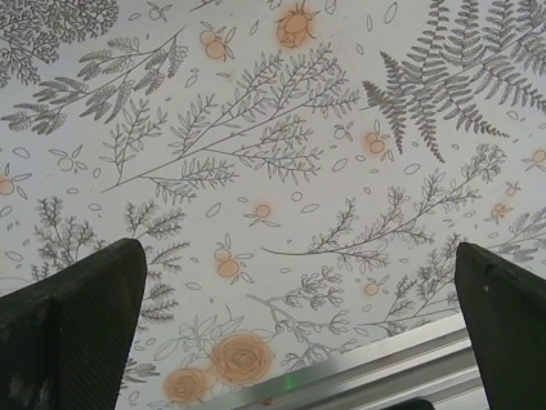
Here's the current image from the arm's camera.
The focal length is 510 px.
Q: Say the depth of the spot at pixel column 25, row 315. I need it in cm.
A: Roughly 8.7 cm
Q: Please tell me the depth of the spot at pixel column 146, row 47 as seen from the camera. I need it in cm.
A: Roughly 27.6 cm
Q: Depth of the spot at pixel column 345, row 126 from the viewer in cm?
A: Roughly 29.8 cm
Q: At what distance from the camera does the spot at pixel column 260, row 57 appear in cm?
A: Roughly 28.2 cm
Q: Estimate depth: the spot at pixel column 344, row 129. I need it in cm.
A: Roughly 29.8 cm
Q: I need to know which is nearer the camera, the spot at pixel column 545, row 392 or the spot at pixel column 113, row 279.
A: The spot at pixel column 545, row 392
